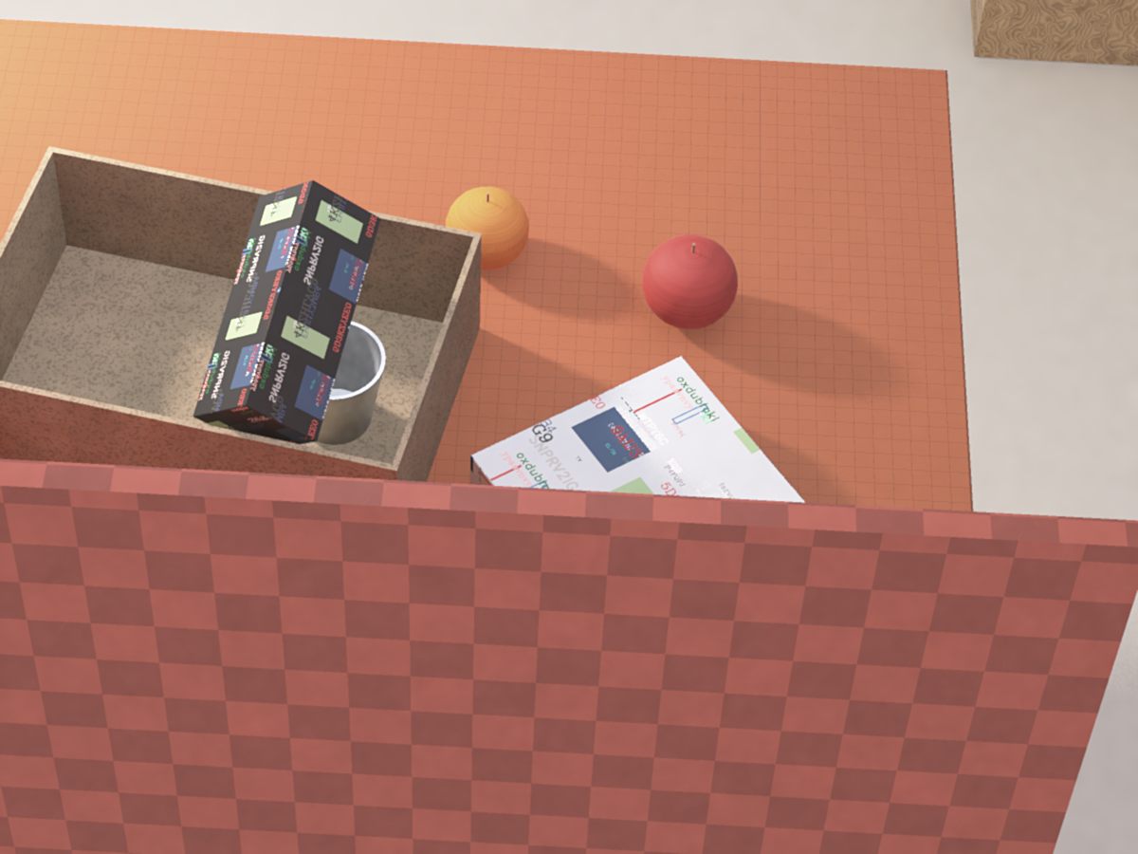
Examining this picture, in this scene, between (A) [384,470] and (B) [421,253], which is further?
(B) [421,253]

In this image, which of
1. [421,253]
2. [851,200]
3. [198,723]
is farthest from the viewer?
[851,200]

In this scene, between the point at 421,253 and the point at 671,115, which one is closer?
the point at 421,253

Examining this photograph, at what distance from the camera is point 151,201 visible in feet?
8.088

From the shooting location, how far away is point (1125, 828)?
315.0 centimetres

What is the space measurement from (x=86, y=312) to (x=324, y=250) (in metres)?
0.293

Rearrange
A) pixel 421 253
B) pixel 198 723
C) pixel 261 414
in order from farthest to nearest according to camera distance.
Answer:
pixel 421 253 → pixel 261 414 → pixel 198 723

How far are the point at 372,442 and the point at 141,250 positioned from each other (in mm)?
289

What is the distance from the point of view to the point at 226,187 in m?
2.428

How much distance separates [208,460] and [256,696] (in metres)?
0.449

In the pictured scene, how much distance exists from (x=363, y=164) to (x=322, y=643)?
0.874m

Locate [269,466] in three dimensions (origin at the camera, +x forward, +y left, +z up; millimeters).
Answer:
(2279, 237, -31)

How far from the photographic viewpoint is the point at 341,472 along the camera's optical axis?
2.262 metres

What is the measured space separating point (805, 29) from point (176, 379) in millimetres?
1698

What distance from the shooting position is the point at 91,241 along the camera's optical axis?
2.525m

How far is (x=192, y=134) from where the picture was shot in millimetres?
2632

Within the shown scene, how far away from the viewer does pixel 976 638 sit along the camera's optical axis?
1793 mm

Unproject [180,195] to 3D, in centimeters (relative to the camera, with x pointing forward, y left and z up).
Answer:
(245.1, 33.0, 19.6)

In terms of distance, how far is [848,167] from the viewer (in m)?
2.635

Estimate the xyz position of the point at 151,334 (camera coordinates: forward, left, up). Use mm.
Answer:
(2476, 359, 79)

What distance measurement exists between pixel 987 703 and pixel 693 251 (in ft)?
2.327

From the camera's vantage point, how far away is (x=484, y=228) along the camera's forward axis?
2.490m
